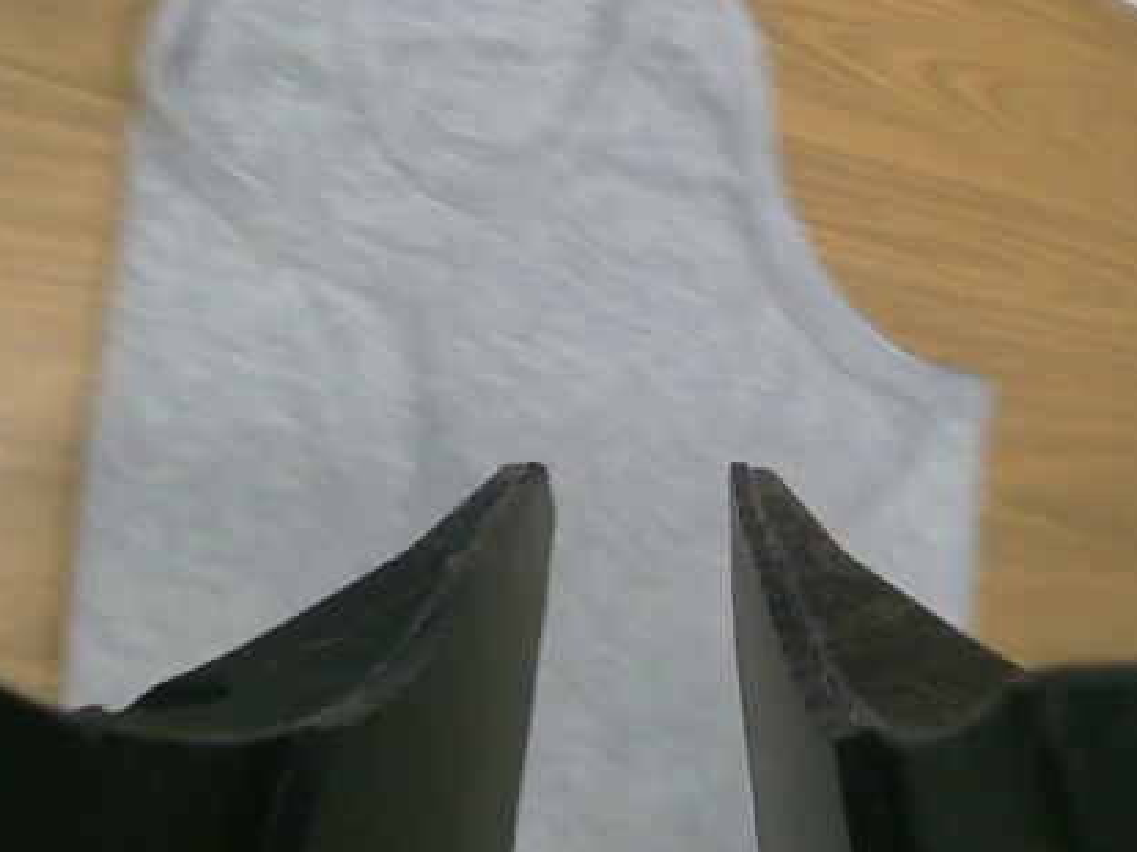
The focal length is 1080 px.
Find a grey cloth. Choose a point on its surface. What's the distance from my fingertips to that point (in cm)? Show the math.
Where the fingertips would meet: at (638, 484), depth ≈ 14.9 cm
Grey cloth: at (462, 226), depth ≈ 34.7 cm
Forward = object depth − fingertip depth = 34.7 − 14.9 = 19.8 cm
Right of the fingertips ≈ -6.4 cm
Down from the fingertips ≈ -6.2 cm
Total distance = √(forward² + right² + down²) = √(19.8² + (-6.4)² + (-6.2)²) = 21.7 cm
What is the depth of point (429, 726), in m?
0.07
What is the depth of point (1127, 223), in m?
0.49
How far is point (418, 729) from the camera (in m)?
0.07
